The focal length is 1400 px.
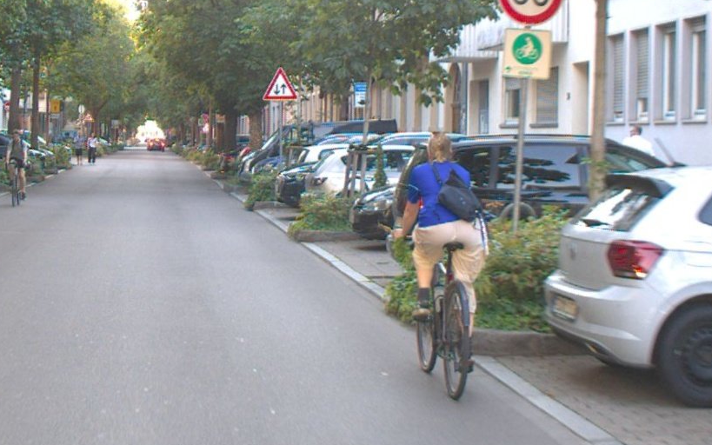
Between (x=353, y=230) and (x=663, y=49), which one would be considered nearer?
(x=353, y=230)

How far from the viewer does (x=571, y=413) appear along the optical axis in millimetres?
8839

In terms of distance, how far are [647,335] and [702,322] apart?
13.5 inches

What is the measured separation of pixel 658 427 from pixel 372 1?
15093 mm

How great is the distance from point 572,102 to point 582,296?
74.1 feet

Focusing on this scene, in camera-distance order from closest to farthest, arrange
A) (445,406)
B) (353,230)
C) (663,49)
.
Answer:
(445,406) < (353,230) < (663,49)

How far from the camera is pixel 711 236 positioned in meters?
8.95

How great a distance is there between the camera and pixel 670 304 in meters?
8.82

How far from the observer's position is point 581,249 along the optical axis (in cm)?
956

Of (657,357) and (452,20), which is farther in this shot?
(452,20)

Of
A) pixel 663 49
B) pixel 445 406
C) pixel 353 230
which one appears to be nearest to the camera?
pixel 445 406

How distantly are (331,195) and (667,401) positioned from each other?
1508 centimetres

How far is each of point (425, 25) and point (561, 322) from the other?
1555 centimetres

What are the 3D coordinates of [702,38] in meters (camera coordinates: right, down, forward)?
(6.04, -3.08, 25.08)

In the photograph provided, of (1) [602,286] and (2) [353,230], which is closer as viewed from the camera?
(1) [602,286]

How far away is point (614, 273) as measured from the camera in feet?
29.9

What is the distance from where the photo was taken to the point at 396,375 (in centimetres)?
1008

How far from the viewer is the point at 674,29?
25.9 m

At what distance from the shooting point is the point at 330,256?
19.6 m

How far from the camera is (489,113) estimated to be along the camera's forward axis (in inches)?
1525

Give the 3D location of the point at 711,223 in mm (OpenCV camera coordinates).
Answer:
(2207, 2, 9029)

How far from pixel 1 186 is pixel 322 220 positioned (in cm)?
1937

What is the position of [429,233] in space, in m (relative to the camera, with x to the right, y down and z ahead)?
(0.47, 0.07, 9.26)
